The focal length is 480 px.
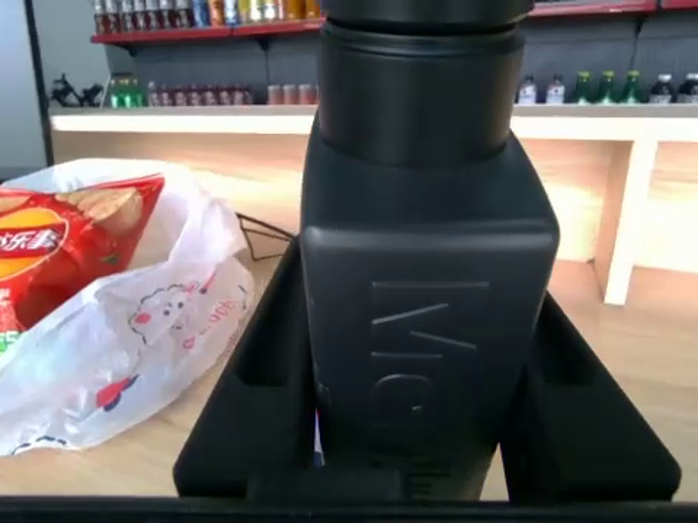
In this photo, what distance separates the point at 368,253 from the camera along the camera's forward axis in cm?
6.2

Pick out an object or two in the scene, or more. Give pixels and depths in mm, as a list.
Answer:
- bottle (425, 291): 66 mm

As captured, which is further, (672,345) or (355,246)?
(672,345)

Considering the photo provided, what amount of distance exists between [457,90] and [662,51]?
1836mm

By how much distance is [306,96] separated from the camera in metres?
1.746

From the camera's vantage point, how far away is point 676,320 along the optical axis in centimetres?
41.1

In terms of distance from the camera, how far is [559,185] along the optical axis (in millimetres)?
517

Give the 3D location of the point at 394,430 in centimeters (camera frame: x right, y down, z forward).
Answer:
(0.8, 3.0, 8.5)

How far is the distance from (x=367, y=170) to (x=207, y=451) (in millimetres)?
46

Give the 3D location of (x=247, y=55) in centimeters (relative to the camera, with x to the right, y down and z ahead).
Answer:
(-39.3, -80.4, 187.4)

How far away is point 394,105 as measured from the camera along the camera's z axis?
0.209ft

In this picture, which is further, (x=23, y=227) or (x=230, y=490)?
(x=23, y=227)

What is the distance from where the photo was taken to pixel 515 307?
0.067 m

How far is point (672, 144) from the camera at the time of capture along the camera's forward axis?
44.3cm

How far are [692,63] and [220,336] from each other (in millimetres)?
1730

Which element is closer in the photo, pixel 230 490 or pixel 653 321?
pixel 230 490

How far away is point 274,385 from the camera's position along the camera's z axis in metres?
0.082

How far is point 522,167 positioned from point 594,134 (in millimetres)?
399
